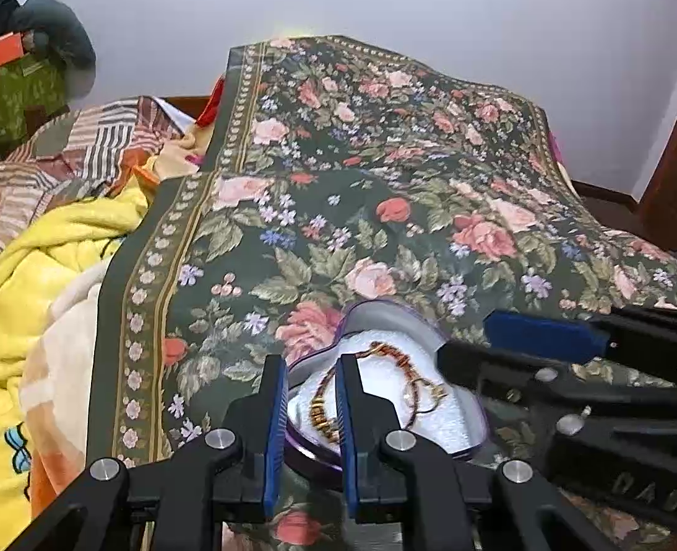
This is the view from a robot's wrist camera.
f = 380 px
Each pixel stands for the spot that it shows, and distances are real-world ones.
### dist pixel x=236, y=422 to pixel x=0, y=383?
31.3 cm

### Which one is farther, camera-wise: pixel x=342, y=248 or pixel x=236, y=422?
Pixel x=342, y=248

### How far is pixel x=351, y=416 from me, looking through this camera?
8.8 cm

### how much further back is pixel x=552, y=44 compared to pixel x=0, y=383
105.0 cm

### Pixel x=46, y=489: less than 8 cm from camera? Yes or no?
No

### is pixel x=241, y=43 further away than 100 cm from cam
Yes or no?
Yes

### Tell me how far it is between pixel x=342, y=248 and pixel x=351, y=416.
20.0 cm

